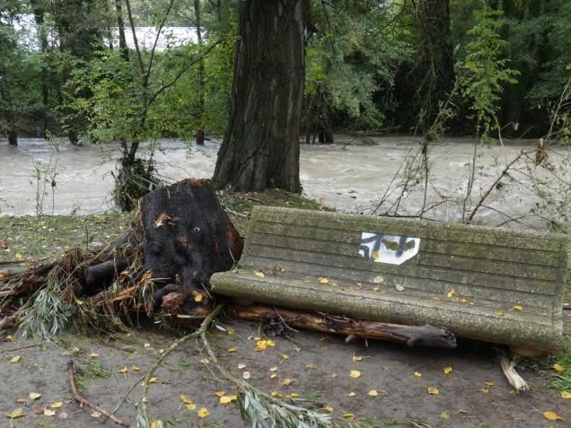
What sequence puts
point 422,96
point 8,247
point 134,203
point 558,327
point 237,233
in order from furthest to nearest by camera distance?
point 422,96
point 134,203
point 8,247
point 237,233
point 558,327

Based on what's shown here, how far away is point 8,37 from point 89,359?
18364mm

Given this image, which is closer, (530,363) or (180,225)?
(530,363)

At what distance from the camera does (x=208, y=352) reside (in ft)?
11.8

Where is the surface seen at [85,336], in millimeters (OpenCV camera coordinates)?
(-1408, 860, 3958)

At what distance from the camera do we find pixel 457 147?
2051cm

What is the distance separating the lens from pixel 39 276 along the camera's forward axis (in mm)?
4396

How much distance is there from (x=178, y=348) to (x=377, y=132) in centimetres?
2155

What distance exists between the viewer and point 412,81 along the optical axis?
22.4 metres

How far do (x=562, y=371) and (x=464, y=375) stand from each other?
583mm

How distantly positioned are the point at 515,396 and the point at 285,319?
157 centimetres

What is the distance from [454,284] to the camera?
3942 mm

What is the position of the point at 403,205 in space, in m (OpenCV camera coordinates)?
(2.47, -0.18, 12.21)

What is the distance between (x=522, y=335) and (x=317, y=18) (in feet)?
25.0

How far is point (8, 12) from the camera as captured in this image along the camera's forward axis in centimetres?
1898

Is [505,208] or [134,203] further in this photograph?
[505,208]

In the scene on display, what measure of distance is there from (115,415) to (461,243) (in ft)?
8.28

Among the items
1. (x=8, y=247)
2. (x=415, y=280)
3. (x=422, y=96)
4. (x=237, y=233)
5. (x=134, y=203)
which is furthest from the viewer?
(x=422, y=96)

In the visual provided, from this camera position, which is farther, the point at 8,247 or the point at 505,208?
the point at 505,208

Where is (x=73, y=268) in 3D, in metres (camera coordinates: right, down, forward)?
(-1.65, 0.43, 4.40)

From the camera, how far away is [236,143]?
23.9 ft

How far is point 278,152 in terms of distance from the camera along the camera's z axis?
7260 millimetres

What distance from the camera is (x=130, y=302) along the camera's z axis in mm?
4136
